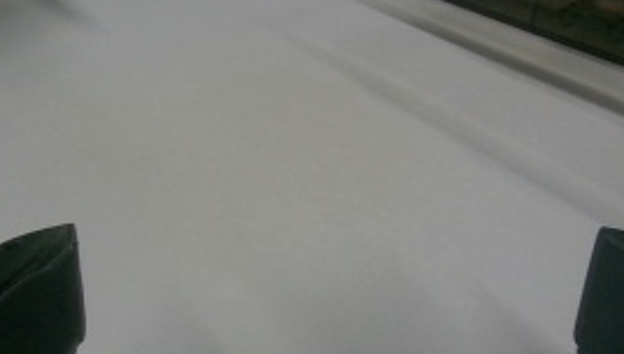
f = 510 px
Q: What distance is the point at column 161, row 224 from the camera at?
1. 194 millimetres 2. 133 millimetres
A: 1
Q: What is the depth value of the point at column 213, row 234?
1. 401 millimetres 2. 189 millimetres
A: 2
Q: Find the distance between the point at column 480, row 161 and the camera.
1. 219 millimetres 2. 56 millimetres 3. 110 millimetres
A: 1
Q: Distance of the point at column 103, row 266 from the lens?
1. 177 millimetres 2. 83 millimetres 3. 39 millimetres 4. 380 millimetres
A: 1
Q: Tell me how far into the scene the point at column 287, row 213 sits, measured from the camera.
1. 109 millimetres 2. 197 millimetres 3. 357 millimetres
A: 2
